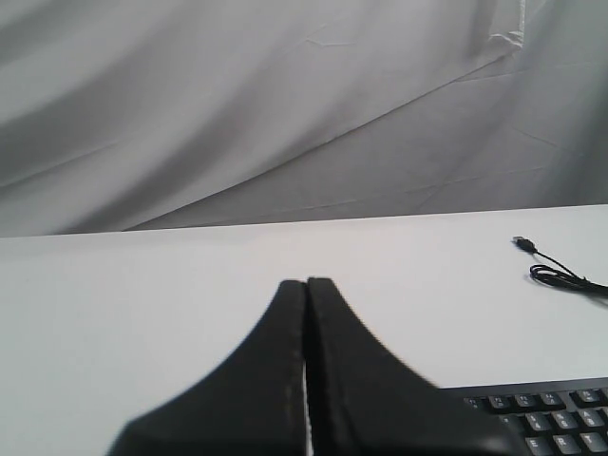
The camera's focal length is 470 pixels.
In the pointing direction, the distance still to close between the jaws and the keyboard seen at x=551, y=418 is 0.07 m.
The left/right displacement of the keyboard seen at x=551, y=418 relative to the tool tip is 0.12 m to the right.
The gripper-frame vertical offset from the gripper line to the keyboard seen at x=551, y=418 comes out to 0.10 m down.
